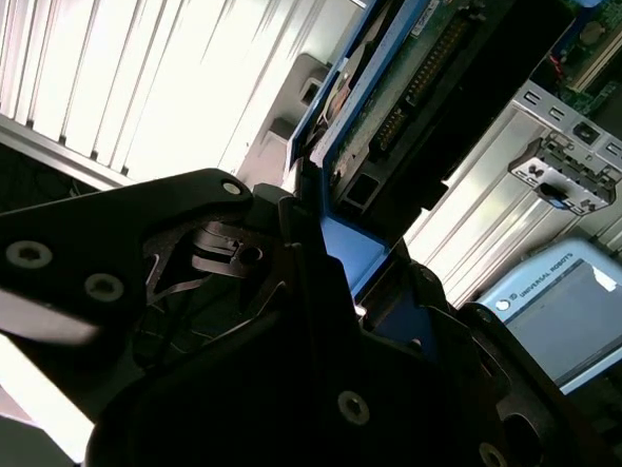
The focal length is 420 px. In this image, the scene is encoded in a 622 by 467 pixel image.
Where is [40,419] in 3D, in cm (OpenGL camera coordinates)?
(-4.7, -3.2, -7.1)

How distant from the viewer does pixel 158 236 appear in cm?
8.8

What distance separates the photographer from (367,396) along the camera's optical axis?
0.242 feet

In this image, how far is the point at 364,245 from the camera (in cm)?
13.2

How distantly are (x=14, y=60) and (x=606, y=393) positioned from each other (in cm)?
233.2

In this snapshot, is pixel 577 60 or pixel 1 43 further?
pixel 1 43

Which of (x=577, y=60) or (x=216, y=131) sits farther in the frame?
(x=216, y=131)

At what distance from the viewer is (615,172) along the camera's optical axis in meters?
0.356

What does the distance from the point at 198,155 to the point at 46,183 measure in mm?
1230

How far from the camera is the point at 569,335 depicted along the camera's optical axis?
0.574 m

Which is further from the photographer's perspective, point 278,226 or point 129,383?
point 278,226

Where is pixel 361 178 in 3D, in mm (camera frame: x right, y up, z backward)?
(15, 17, -127)

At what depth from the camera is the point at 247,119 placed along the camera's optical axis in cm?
47.8

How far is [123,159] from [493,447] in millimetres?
526

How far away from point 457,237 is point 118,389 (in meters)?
0.524

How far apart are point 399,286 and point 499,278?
1.635ft

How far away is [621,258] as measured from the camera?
0.542m

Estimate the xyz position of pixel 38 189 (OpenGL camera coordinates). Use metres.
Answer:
(-0.963, 0.157, -1.453)

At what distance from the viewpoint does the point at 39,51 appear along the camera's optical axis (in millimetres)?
452

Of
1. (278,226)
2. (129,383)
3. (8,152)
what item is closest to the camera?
(129,383)

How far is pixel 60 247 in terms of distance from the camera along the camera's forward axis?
72 mm

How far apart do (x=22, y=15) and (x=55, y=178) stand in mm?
1157

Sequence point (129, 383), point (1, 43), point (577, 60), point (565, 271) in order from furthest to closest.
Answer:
1. point (565, 271)
2. point (1, 43)
3. point (577, 60)
4. point (129, 383)
